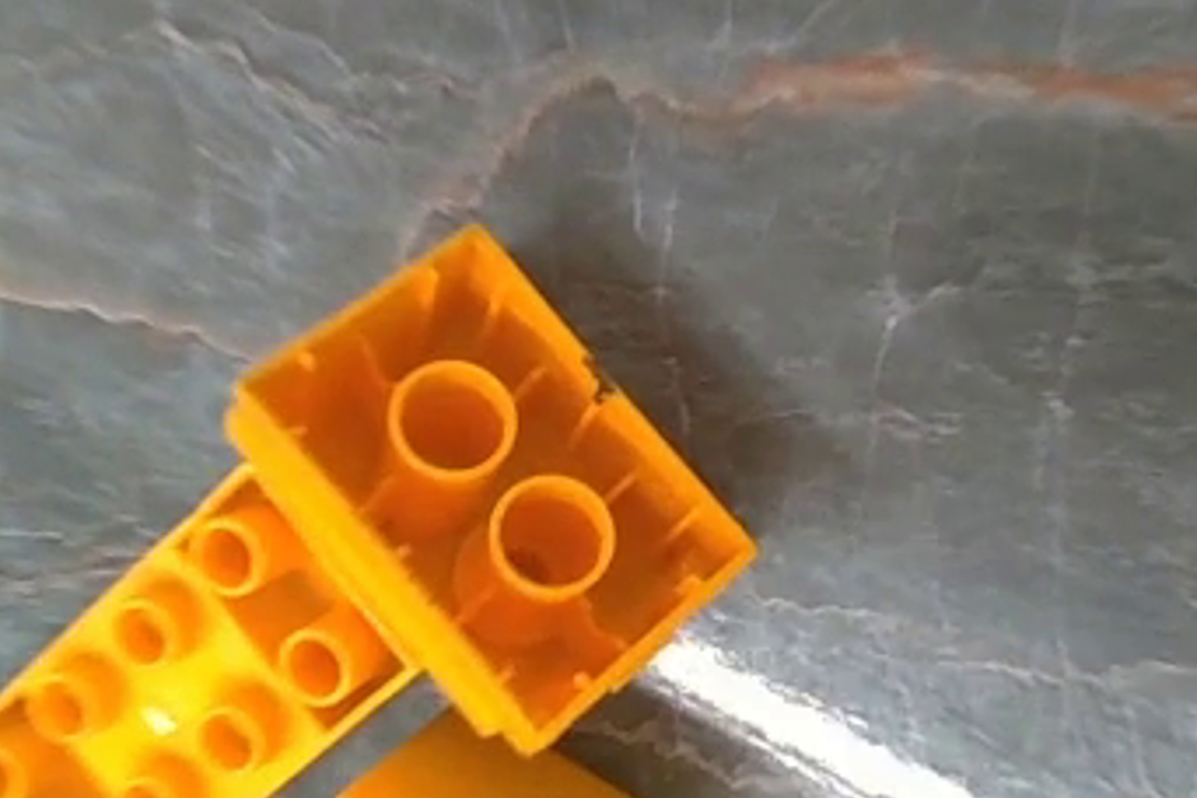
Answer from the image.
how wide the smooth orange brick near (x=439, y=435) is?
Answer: Probably around 4.7 cm.
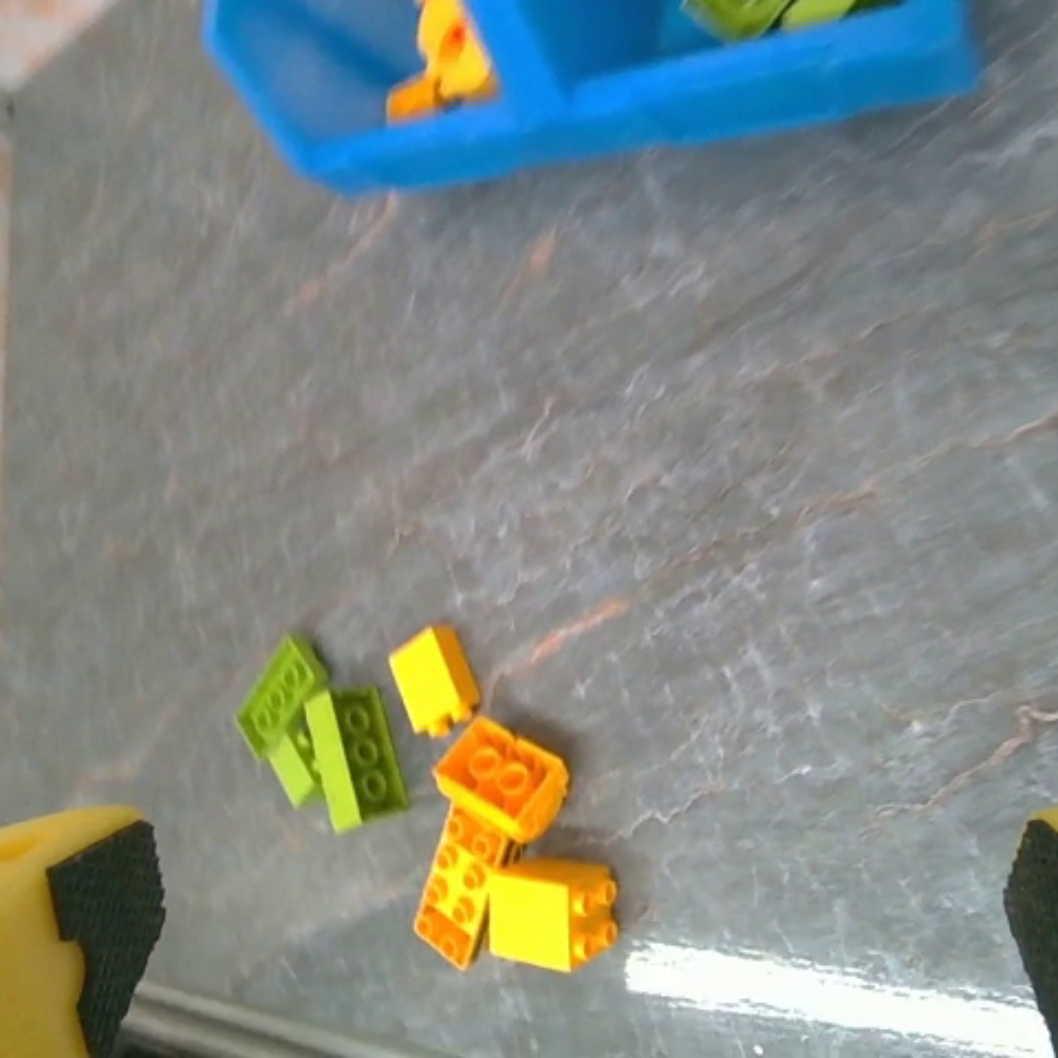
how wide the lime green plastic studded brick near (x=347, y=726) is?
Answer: Probably around 3.6 cm.
